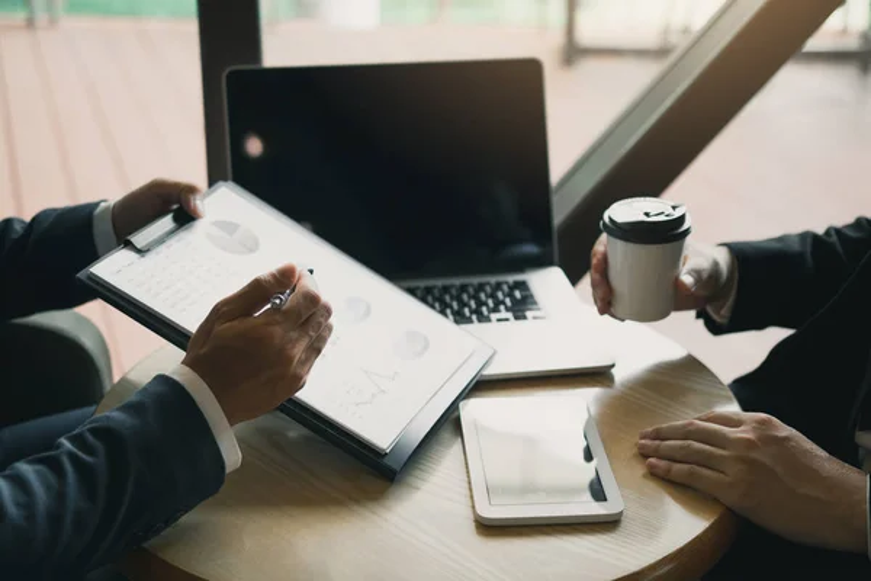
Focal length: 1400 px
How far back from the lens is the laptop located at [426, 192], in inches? 54.6 in
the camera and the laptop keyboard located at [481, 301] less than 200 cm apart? yes
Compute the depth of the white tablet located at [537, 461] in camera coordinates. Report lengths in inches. 42.9 in
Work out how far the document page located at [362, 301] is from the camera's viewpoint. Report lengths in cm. 121.0 cm
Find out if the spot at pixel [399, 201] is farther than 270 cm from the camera no
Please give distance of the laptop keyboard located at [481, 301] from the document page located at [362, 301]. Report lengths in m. 0.157 m
